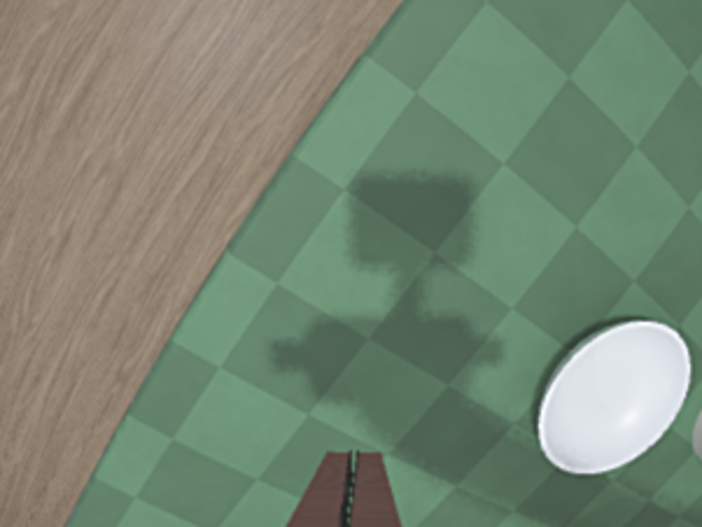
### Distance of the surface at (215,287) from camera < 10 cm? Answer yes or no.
no

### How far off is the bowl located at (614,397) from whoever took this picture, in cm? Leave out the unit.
33.5

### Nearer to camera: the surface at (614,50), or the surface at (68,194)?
surface at (614,50)

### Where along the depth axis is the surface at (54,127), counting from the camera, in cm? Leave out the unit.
99.3

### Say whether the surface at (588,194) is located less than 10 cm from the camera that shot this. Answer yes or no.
no

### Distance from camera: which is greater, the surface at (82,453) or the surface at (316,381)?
surface at (82,453)

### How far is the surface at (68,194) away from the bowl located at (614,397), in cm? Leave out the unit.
105.7

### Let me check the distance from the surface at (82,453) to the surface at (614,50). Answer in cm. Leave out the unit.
141.1

